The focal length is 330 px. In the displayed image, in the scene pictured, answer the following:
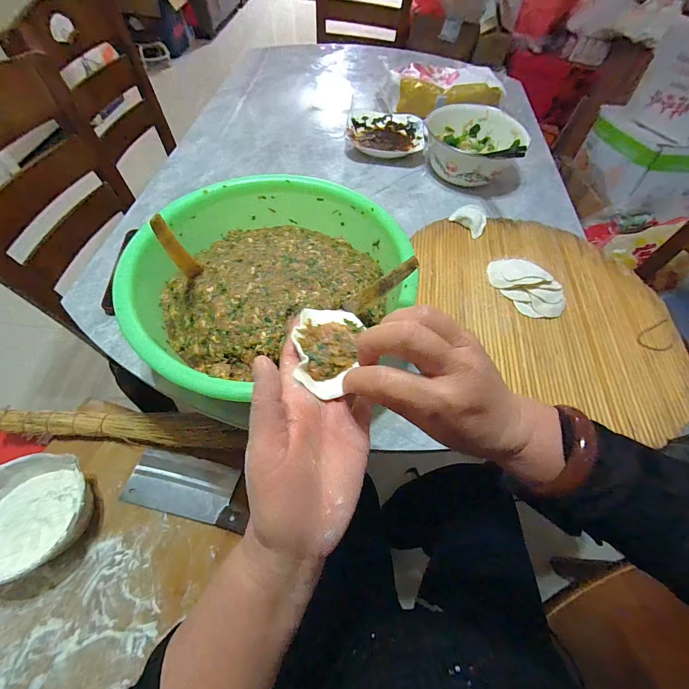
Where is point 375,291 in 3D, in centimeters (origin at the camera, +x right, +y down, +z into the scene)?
(3.3, -5.7, 35.1)

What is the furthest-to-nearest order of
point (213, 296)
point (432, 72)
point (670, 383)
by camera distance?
point (432, 72), point (670, 383), point (213, 296)

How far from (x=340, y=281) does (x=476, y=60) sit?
1.875 m

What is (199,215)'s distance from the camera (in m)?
0.446

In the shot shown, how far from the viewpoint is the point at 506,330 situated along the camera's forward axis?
0.472 metres

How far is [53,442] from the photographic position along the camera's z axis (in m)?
0.605

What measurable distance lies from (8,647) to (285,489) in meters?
0.623

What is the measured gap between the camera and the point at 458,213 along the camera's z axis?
23.22 inches

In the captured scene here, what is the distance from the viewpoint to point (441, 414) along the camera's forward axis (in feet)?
0.628

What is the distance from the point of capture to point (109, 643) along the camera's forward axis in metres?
0.469

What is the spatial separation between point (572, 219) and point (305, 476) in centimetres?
71.9

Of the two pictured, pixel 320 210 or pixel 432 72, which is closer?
pixel 320 210

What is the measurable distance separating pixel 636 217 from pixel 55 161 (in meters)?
1.692

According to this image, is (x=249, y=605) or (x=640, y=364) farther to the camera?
(x=640, y=364)

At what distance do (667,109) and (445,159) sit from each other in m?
1.101

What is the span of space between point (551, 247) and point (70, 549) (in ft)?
3.113

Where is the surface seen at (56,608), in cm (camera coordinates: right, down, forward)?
(-42.9, 39.3, 48.6)

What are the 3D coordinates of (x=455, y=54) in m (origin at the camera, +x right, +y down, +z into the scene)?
(0.513, -1.338, 1.504)

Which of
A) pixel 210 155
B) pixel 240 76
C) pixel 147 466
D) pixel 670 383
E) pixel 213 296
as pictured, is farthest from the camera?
pixel 240 76

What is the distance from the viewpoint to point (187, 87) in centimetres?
216.6

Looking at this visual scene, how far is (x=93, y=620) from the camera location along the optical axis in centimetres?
48.0

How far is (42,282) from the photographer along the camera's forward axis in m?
0.697

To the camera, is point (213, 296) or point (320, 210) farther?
point (320, 210)
